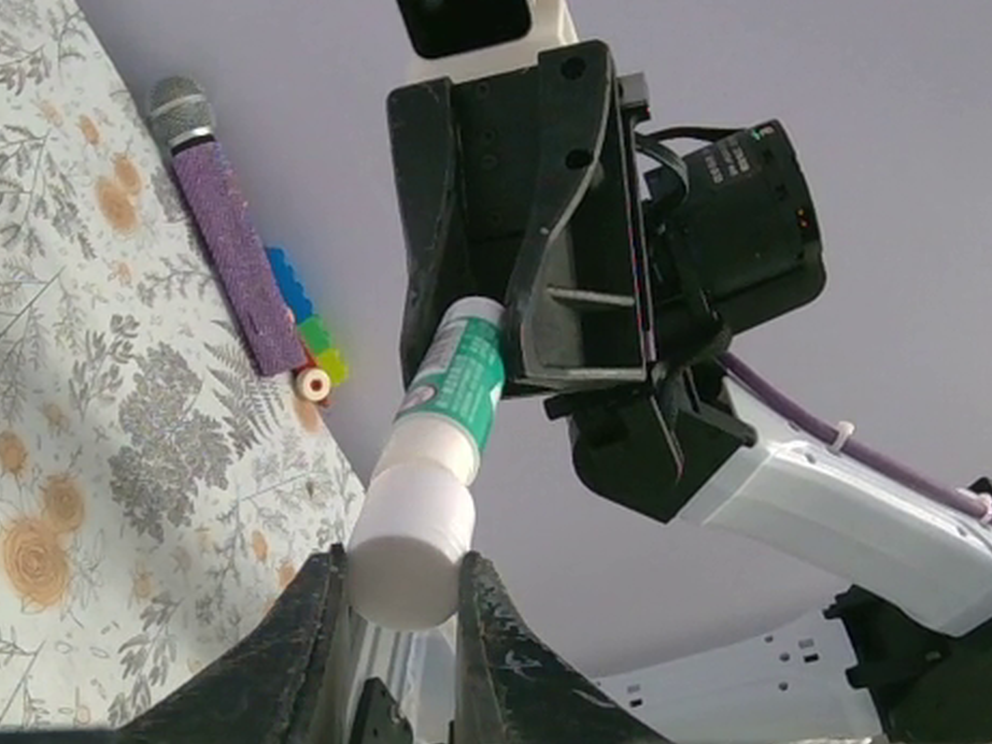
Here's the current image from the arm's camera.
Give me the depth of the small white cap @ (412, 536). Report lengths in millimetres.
About 140 millimetres.
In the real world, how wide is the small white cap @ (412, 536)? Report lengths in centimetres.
About 1.7 centimetres.
